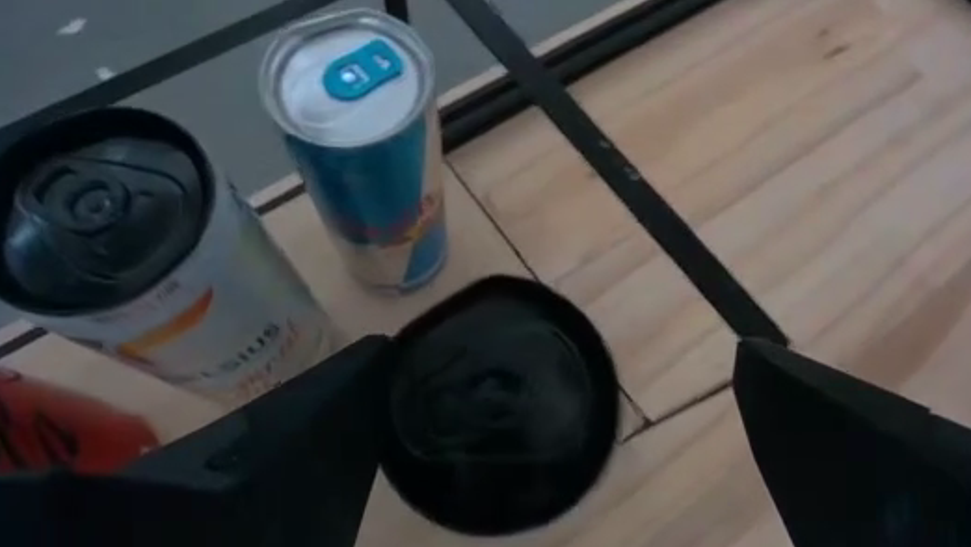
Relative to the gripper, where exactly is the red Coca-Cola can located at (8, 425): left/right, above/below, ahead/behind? left: 15.8 cm, down: 4.6 cm, forward: 4.7 cm
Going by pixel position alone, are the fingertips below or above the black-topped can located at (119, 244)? below
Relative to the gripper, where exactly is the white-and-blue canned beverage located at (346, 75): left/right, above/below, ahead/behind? left: 6.4 cm, up: 4.7 cm, forward: 9.5 cm
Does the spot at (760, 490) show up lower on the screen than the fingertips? yes
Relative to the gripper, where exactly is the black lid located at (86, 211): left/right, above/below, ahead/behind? left: 11.1 cm, up: 2.0 cm, forward: 3.7 cm
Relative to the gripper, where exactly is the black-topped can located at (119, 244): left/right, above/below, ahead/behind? left: 10.3 cm, up: 1.3 cm, forward: 3.3 cm
